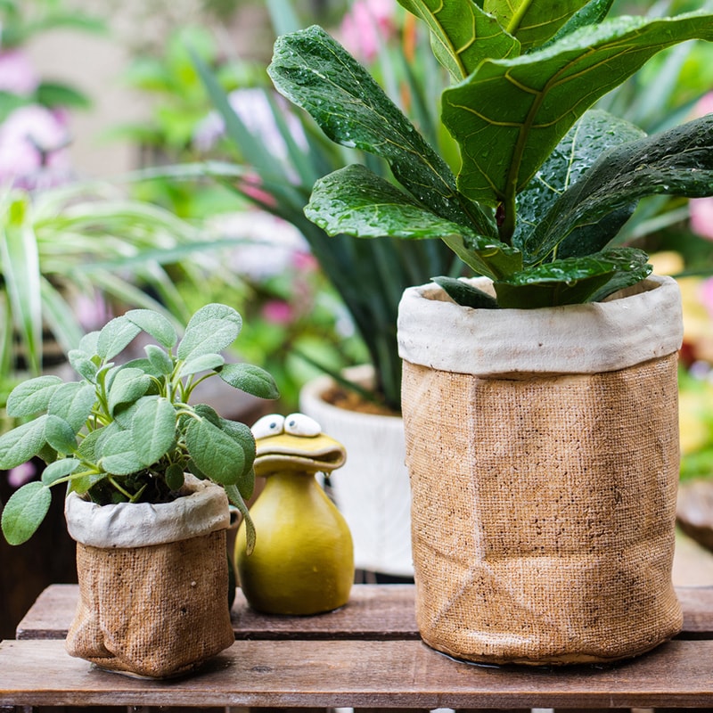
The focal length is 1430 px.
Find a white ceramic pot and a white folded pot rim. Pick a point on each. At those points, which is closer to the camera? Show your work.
White ceramic pot: at (369, 479), depth ≈ 126.8 cm
White folded pot rim: at (539, 331), depth ≈ 81.1 cm
Depths: 81.1 < 126.8
Closer to the camera: white folded pot rim
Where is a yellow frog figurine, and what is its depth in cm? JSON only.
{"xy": [296, 522], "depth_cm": 91.9}
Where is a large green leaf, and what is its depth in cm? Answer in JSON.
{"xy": [366, 119], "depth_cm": 81.3}
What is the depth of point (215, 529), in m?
0.843
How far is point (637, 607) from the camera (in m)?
0.837
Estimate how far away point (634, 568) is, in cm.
83.1
